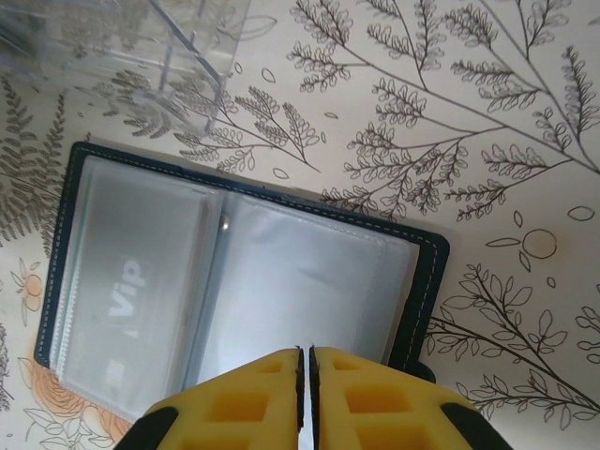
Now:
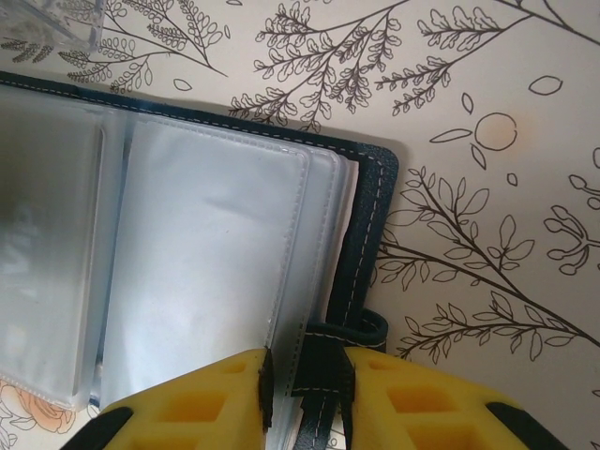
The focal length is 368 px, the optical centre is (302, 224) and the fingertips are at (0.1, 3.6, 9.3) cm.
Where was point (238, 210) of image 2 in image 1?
[324, 281]
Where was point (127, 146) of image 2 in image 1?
[223, 218]
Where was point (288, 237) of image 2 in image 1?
[363, 306]
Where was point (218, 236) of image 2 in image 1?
[306, 300]
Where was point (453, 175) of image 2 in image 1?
[503, 273]
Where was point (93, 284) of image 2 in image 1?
[189, 330]
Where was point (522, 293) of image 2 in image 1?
[555, 374]
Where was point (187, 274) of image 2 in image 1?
[277, 329]
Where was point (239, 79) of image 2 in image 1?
[330, 175]
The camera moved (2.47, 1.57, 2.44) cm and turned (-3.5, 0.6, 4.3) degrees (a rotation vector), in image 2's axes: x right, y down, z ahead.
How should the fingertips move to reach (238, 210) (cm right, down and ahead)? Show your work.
Same point in image 1: (324, 281)
Lens distortion: small
Without the rotation = (324, 281) rotated by (3.5, -0.6, -4.3) degrees = (323, 257)
Disparity in x = 323 − 238 = 85 px
Pixels from centre = 323 − 302 = 21 px
Depth = (focal length × move right − pixels from centre × move ahead) ÷ disparity = (368 × 2.47 − 21 × 2.44) ÷ 85 = (908.96 − 51.24) ÷ 85 = 857.72 ÷ 85 = 10.1 cm
Right of the camera = (x − centre x) × depth ÷ focal length = (238 − 302) × 10.1 ÷ 368 = -1.8 cm
Down from the camera = (y − centre y) × depth ÷ focal length = (210 − 224) × 10.1 ÷ 368 = -0.4 cm
Offset = (right, down, depth) − fingertips = (-1.8, -0.4, 10.1) − (0.1, 3.6, 9.3) = (-1.9, -4.0, 0.8) cm
Would the fingertips close on that exact spot? no
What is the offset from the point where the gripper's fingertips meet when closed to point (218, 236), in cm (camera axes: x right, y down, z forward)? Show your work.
Same point in image 1: (306, 300)
Lens distortion: small
Without the rotation = (306, 300) rotated by (3.5, -0.6, -4.3) degrees = (307, 276)
Disparity in x = 307 − 218 = 89 px
Pixels from centre = 307 − 302 = 5 px
Depth = (focal length × move right − pixels from centre × move ahead) ÷ disparity = (368 × 2.47 − 5 × 2.44) ÷ 89 = (908.96 − 12.2) ÷ 89 = 896.76 ÷ 89 = 10.1 cm
Right of the camera = (x − centre x) × depth ÷ focal length = (218 − 302) × 10.1 ÷ 368 = -2.3 cm
Down from the camera = (y − centre y) × depth ÷ focal length = (236 − 224) × 10.1 ÷ 368 = 0.3 cm
Offset = (right, down, depth) − fingertips = (-2.3, 0.3, 10.1) − (0.1, 3.6, 9.3) = (-2.4, -3.3, 0.8) cm
Would the fingertips close on that exact spot? no
